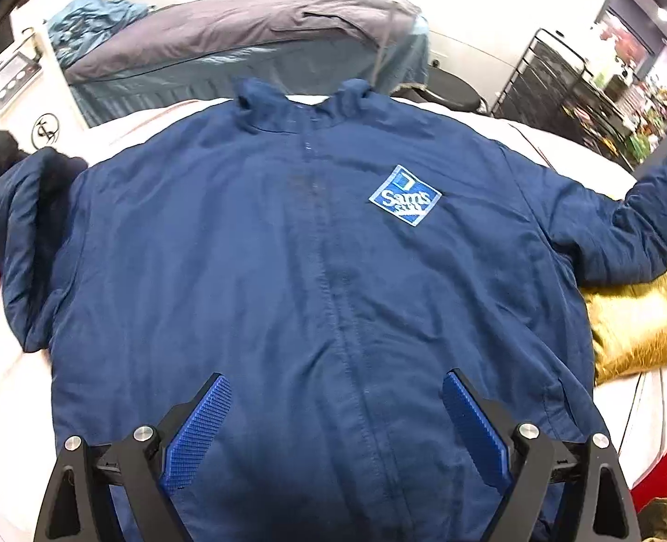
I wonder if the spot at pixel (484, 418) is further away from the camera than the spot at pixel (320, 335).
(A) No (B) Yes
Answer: A
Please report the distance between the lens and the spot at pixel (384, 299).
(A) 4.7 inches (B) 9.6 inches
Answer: B
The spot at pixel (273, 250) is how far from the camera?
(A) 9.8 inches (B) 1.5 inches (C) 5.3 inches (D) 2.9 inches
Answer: A
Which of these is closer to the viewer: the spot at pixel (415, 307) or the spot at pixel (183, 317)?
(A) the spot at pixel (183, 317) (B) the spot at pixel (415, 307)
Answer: A
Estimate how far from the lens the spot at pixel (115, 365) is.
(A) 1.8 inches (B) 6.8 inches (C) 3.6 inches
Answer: B
